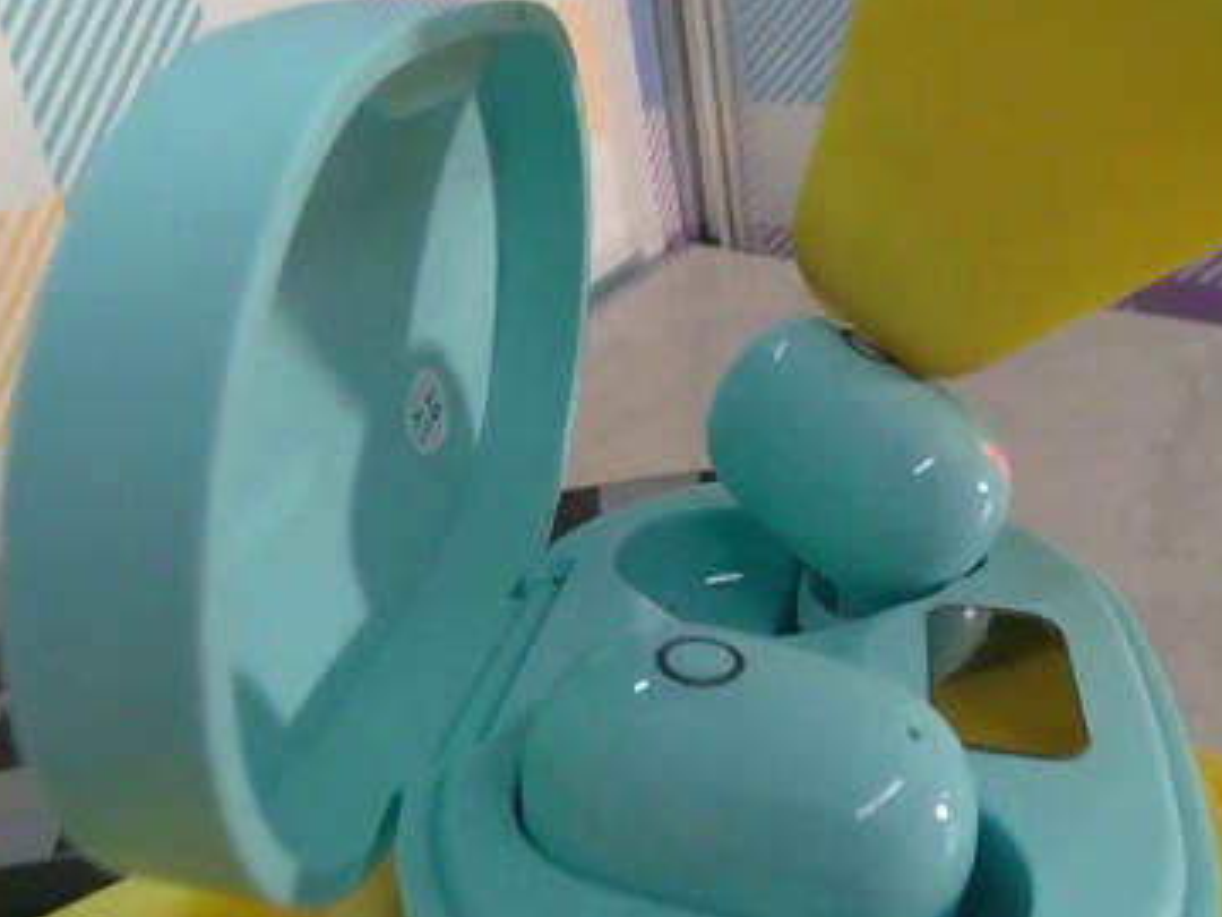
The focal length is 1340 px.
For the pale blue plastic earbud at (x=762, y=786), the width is 1.2 cm.
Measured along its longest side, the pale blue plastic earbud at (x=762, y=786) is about 2.0 cm.
